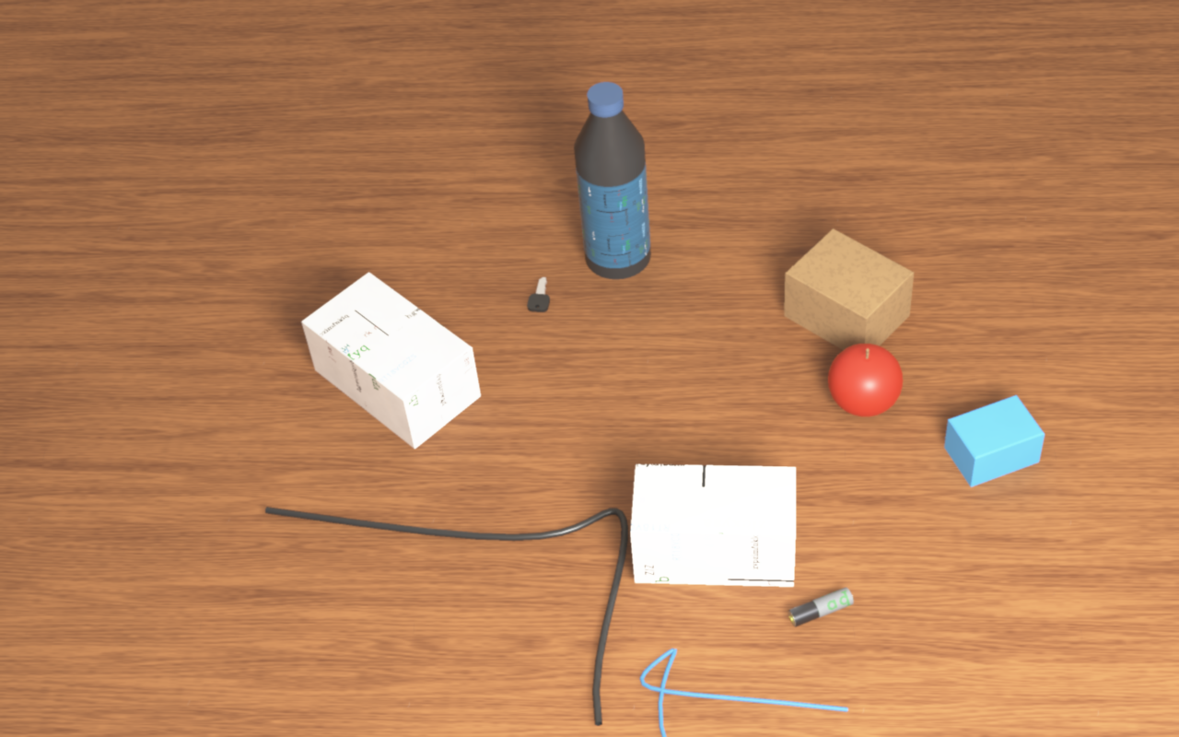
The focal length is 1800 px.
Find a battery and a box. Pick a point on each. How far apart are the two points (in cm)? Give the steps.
Battery: pixel (821, 607), depth ~ 138.8 cm
Box: pixel (847, 292), depth ~ 153.8 cm
Offset across the image ~ 25.2 cm
Depth offset = 153.8 - 138.8 = 15.0 cm
Total distance = sqrt(offset across the image**2 + depth offset**2) = sqrt(25.2**2 + 15.0**2) = 29.3 cm
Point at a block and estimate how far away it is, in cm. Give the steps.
Pixel: (994, 440)
Edges: (950, 456), (1037, 424)
Apparent size = sqrt((1037 - 950)**2 + (456 - 424)**2) = 93 px
True size ~ 7.3 cm
Depth = focal length * true size / apparent size = 1800 * 7.3 / 93 = 141.3 cm
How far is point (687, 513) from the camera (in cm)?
138.3
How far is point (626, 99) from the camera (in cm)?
180.4
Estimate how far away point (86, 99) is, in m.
1.860
